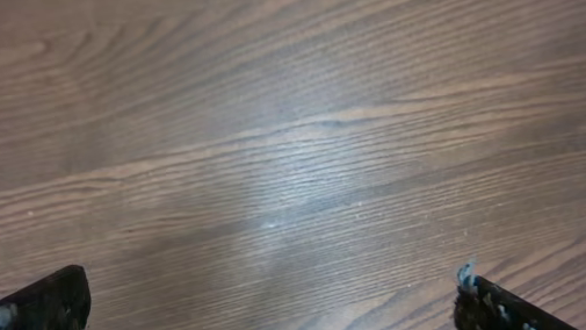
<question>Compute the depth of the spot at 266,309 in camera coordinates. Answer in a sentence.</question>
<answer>The spot at 266,309 sits 31.1 cm from the camera.</answer>
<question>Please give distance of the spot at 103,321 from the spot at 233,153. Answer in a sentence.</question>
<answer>From the spot at 103,321 to the spot at 233,153 it is 16.9 cm.</answer>
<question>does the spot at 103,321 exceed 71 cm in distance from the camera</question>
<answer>no</answer>
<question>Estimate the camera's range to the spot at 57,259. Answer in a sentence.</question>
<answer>The range from the camera to the spot at 57,259 is 29.7 cm.</answer>
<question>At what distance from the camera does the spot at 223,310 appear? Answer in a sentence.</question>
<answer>Relative to the camera, the spot at 223,310 sits at a depth of 30.7 cm.</answer>
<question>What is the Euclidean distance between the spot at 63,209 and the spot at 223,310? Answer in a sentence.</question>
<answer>In the real scene, the spot at 63,209 and the spot at 223,310 are separated by 15.6 cm, point to point.</answer>
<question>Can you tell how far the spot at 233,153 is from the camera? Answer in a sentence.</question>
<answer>The camera sees the spot at 233,153 at a depth of 32.4 cm.</answer>
